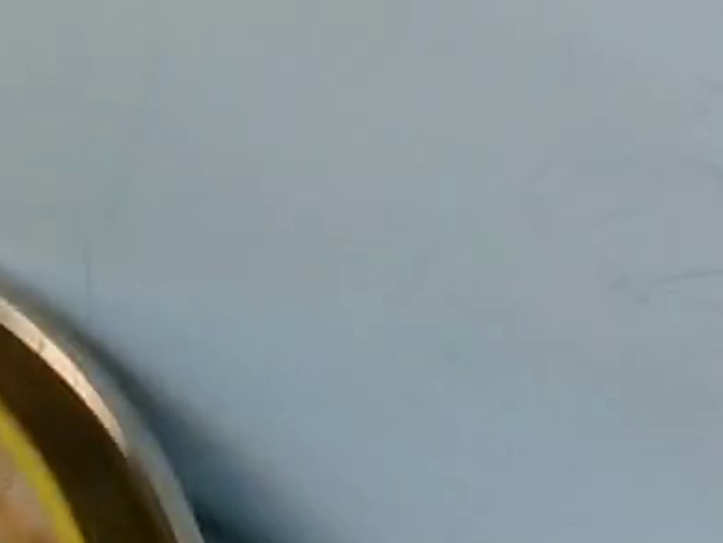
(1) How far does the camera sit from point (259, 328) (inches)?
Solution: The distance between the lens and point (259, 328) is 15.3 inches.
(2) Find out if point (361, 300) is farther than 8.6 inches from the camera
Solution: yep
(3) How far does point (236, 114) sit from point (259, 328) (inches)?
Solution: distance from point (259, 328) to point (236, 114) is roughly 3.0 inches
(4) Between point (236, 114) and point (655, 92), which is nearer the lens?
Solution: In this photo, of point (655, 92) and point (236, 114), the one closer to the camera is point (655, 92).
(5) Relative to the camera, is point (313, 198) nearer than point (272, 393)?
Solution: yep
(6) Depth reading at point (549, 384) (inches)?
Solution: The z-distance from the camera to point (549, 384) is 14.2 inches.
